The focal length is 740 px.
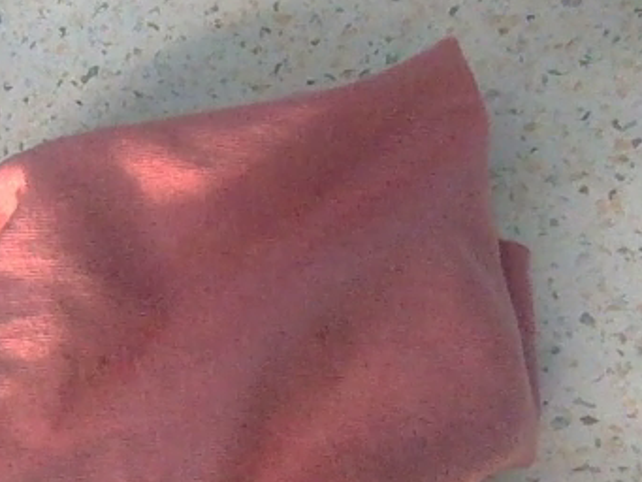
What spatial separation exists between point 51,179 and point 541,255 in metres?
0.12

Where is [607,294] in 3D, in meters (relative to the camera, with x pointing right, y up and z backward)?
(0.069, -0.013, -0.188)

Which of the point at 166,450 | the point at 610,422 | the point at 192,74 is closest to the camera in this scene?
the point at 166,450

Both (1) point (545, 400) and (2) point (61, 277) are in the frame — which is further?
(1) point (545, 400)

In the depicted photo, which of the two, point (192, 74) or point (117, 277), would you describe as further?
point (192, 74)

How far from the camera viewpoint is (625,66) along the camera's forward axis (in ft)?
0.65

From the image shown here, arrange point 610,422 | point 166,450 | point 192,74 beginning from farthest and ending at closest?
1. point 192,74
2. point 610,422
3. point 166,450

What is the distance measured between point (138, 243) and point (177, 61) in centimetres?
9.1

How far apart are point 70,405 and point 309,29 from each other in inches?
5.11

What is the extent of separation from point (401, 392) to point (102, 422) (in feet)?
0.21

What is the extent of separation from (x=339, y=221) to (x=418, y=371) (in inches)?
1.49

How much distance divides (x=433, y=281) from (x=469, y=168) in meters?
0.03

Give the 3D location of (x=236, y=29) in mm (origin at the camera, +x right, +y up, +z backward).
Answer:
(-26, 64, -228)

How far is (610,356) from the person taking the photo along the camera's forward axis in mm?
185

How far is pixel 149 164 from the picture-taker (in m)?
0.16

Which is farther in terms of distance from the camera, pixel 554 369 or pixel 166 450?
pixel 554 369

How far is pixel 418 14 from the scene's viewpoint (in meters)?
0.21

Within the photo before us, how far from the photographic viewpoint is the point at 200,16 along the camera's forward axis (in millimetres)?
231

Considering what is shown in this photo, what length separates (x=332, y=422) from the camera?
0.15 metres

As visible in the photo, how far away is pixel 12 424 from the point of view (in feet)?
0.48

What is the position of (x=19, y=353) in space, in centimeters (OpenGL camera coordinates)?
(-6.4, -2.4, -15.0)

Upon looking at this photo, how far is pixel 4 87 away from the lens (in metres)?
0.25

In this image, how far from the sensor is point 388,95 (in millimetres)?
173
